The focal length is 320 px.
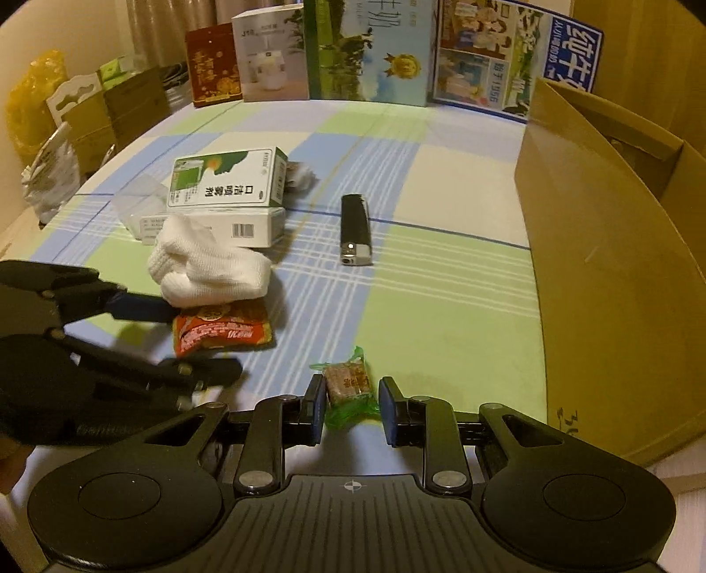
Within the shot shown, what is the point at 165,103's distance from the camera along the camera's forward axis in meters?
1.066

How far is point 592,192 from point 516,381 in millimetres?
122

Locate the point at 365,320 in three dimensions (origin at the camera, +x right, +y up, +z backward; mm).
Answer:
(9, -10, -217)

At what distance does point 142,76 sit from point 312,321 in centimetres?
136.7

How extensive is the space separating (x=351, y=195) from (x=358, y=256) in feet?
0.262

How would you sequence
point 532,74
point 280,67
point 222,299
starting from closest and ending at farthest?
1. point 222,299
2. point 532,74
3. point 280,67

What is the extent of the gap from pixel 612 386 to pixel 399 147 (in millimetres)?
357

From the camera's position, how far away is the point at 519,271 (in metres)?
0.243

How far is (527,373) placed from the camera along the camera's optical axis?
187 mm

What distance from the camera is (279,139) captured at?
0.400 metres

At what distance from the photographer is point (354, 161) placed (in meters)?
0.352

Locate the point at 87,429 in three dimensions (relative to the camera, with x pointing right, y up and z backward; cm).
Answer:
(-8.9, -4.2, -7.9)

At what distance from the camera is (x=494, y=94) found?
44.4 centimetres

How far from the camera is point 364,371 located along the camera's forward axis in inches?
5.91

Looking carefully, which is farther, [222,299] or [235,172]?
[235,172]

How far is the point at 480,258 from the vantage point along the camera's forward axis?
252 mm

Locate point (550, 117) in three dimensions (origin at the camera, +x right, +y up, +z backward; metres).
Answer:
(0.162, 0.154, -0.202)

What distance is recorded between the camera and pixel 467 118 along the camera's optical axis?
451mm

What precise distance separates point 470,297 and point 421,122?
13.10 inches

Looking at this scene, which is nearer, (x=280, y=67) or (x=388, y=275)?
(x=388, y=275)

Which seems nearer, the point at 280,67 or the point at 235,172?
the point at 235,172

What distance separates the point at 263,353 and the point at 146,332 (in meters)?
0.098

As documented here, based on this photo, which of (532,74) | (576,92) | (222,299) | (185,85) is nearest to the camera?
(222,299)
